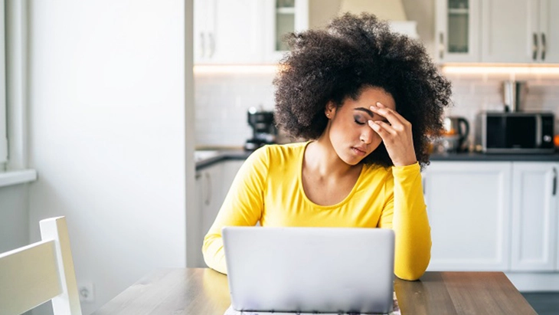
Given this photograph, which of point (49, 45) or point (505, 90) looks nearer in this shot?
point (49, 45)

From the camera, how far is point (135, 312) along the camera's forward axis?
50.1 inches

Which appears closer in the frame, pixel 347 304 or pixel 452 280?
pixel 347 304

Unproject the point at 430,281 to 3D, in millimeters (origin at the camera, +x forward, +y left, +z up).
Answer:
(1537, -354, -290)

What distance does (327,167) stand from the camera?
1.85 m

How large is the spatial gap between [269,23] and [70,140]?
2.10 metres

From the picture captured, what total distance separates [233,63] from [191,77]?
1.82 metres

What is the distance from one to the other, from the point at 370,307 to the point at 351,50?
0.76 meters

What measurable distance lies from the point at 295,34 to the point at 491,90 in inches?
128

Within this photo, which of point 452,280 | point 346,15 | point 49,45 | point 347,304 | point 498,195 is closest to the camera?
point 347,304

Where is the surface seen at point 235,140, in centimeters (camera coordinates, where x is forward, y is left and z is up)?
(486, 33, 12)

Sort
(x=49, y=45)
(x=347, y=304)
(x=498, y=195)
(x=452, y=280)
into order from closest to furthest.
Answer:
(x=347, y=304), (x=452, y=280), (x=49, y=45), (x=498, y=195)

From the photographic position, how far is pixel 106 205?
271 centimetres

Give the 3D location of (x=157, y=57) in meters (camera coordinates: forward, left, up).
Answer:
(2.64, 0.49, 0.40)

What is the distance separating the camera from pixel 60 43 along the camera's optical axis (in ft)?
8.69

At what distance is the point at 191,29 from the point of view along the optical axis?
273 cm

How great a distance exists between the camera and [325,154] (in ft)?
6.13

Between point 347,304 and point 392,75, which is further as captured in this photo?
point 392,75

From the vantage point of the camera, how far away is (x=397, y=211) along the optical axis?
5.17ft

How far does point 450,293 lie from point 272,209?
1.85ft

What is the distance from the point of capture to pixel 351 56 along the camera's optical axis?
173 centimetres

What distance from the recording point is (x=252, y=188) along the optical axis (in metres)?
1.79

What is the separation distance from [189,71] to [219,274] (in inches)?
52.2
